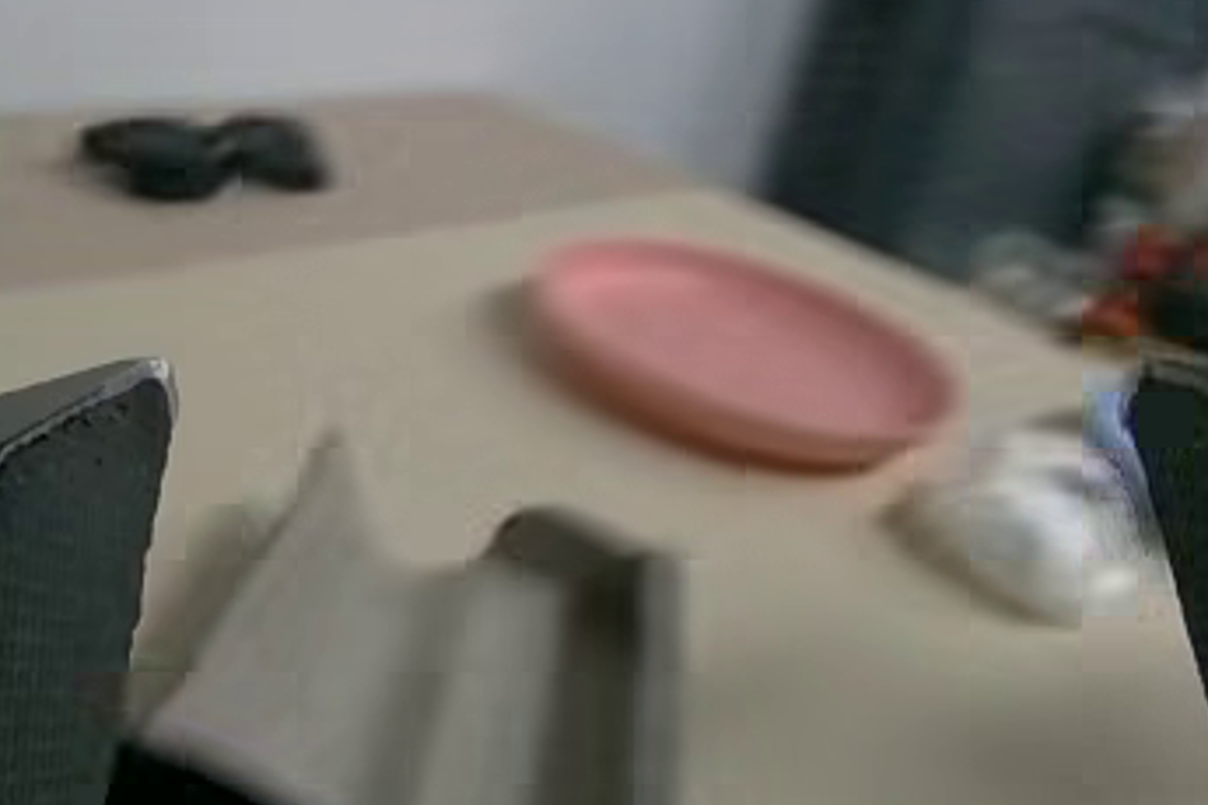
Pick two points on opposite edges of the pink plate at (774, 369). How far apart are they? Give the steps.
Real size ≈ 18.5 cm
Edges: (532, 289), (941, 425)
Size in pixels = √((941 - 532)² + (425 - 289)²) = 431 px
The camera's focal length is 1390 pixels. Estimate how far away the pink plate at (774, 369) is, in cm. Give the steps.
Distance from the camera = focal length × real size / size in pixels = 1390 × 18.5 / 431 = 59.7 cm
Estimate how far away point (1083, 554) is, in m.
0.484
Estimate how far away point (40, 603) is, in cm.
7.8
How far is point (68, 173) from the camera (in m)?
0.669
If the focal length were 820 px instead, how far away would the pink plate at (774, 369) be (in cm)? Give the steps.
Distance from the camera = focal length × real size / size in pixels = 820 × 18.5 / 431 = 35.2 cm
